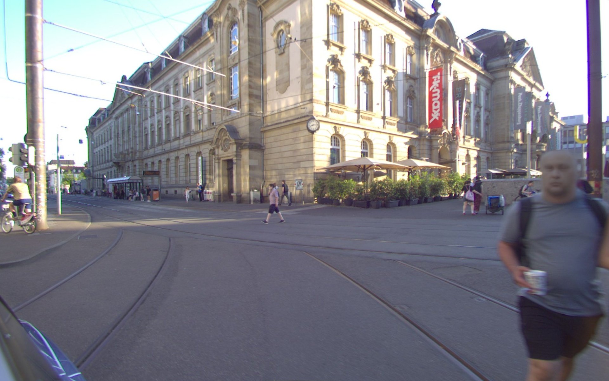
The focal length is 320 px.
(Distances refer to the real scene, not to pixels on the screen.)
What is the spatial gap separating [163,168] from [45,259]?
1593 inches

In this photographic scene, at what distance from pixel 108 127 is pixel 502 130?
7713 centimetres

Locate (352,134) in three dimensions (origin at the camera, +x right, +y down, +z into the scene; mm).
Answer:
(4378, -4428, 26041)

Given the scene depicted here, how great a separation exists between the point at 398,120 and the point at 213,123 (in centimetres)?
1854

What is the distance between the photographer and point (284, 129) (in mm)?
25495

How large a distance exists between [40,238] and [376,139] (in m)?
24.4

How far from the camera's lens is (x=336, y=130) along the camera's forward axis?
24.8 m

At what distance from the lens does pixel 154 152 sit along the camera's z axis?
46174mm

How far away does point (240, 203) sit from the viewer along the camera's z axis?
24076 mm

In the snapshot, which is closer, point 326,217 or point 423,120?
point 326,217

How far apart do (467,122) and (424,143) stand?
14.0 m

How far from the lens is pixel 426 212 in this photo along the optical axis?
617 inches

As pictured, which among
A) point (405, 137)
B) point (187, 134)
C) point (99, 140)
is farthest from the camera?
point (99, 140)

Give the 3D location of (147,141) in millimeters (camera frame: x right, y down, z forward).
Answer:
(-24203, -7444, 50097)

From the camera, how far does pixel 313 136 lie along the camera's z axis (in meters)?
23.1

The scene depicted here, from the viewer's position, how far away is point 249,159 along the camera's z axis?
26.9 metres

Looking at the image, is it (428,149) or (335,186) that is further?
(428,149)

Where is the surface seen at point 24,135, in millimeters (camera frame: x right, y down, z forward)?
(-9693, -1859, 11147)

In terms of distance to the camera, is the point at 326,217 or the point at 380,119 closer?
the point at 326,217

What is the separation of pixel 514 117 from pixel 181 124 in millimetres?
47470

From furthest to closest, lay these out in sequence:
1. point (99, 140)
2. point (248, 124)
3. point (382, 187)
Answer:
point (99, 140)
point (248, 124)
point (382, 187)

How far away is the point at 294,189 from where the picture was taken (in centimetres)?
2430

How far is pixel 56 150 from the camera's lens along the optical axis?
17.2 metres
